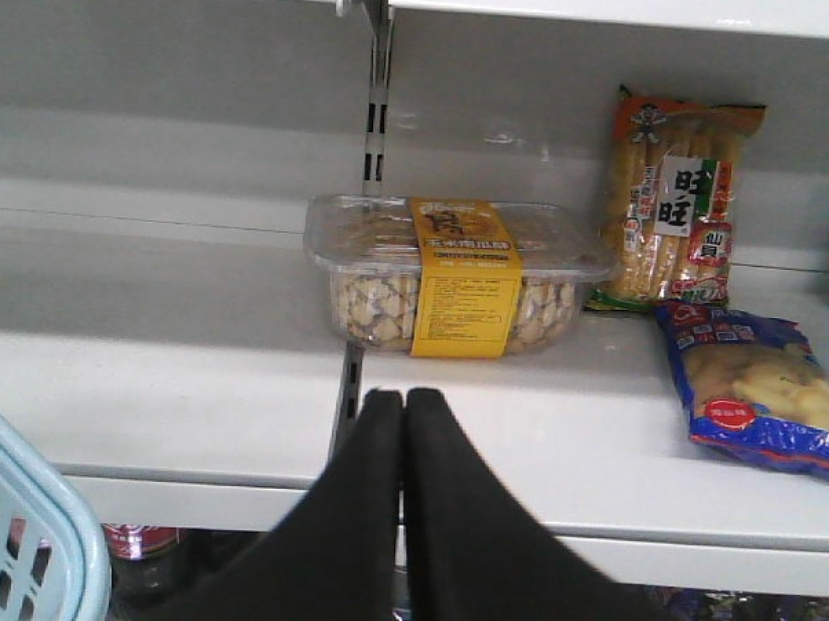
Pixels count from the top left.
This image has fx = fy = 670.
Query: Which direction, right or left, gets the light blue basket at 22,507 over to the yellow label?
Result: right
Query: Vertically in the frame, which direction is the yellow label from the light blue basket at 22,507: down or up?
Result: up
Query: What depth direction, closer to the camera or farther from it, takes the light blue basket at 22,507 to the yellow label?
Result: farther
